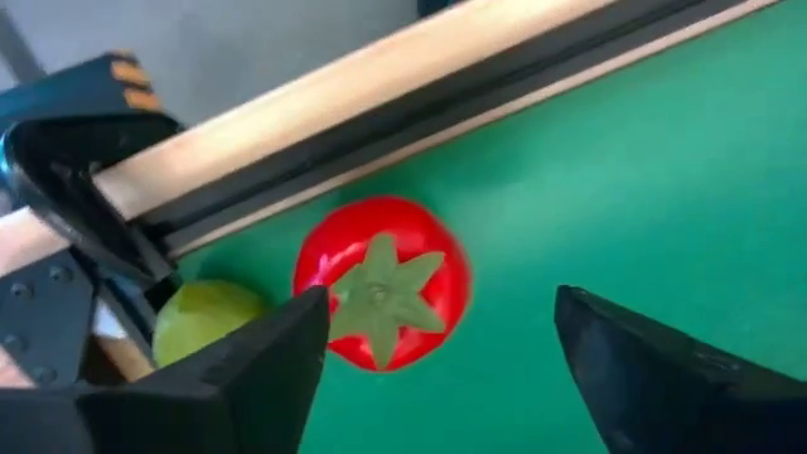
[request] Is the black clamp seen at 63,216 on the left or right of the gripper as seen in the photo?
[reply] Left for the black clamp seen at 63,216.
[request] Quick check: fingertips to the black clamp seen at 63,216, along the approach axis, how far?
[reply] Around 0.051m to go.
